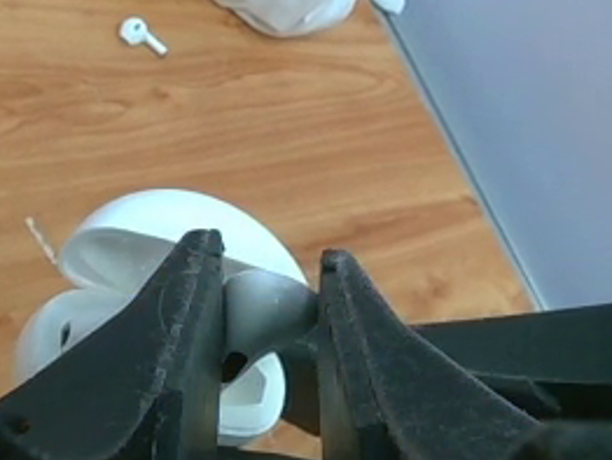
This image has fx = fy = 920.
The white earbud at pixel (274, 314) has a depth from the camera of 5.6 in.
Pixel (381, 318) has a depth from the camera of 4.3 in.
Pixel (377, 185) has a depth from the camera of 25.0 in.
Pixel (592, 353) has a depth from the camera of 7.7 in.
